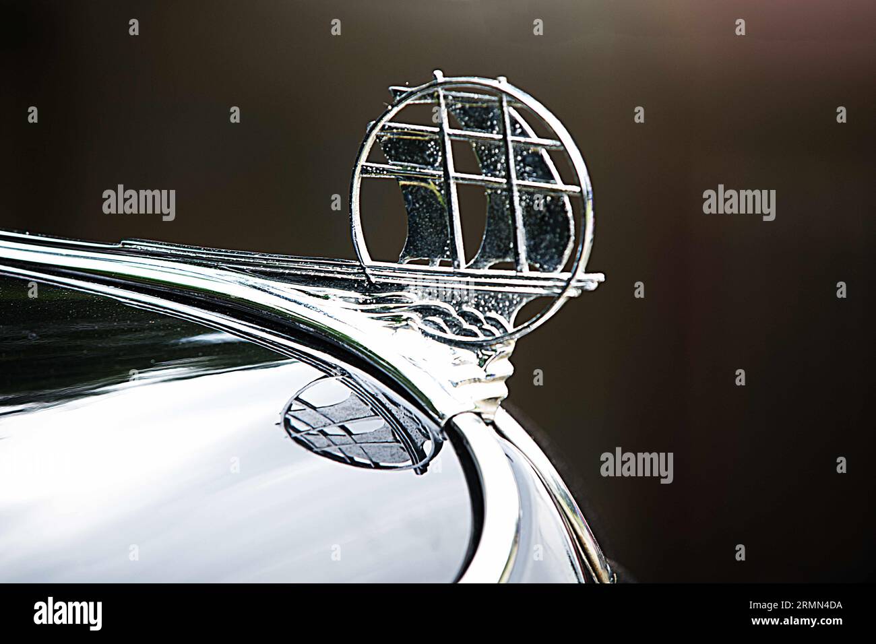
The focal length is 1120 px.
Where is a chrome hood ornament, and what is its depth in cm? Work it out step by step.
Position in the image: (513, 213)
Endpoints: (437, 71), (511, 339)
Apparent size = √((511 − 437)² + (339 − 71)²) = 278 px
Physical size ≈ 8.5 cm
Depth = focal length × physical size / apparent size = 1120 × 8.5 / 278 = 34.2 cm
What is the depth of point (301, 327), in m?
0.373
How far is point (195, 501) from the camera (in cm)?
30.0
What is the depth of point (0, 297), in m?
0.424
